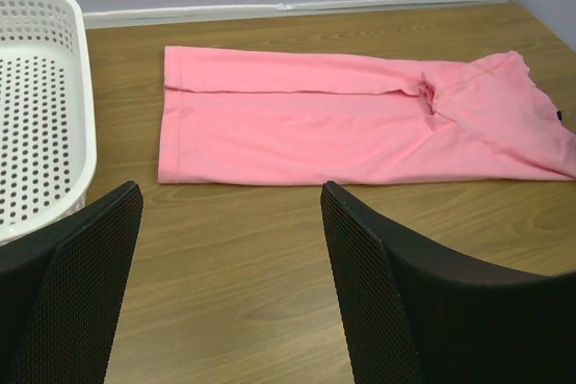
Operator check: the pink fabric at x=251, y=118 left or right of TCP? Answer in a sentence.
=> To grasp the pink fabric, the jaws have to slide right.
From the tips of the fingers, how far forward along the approach axis is the pink fabric? No need to be exact. Answer in a sentence.
=> In the gripper's forward direction, the gap from the tips to the pink fabric measures 0.28 meters.
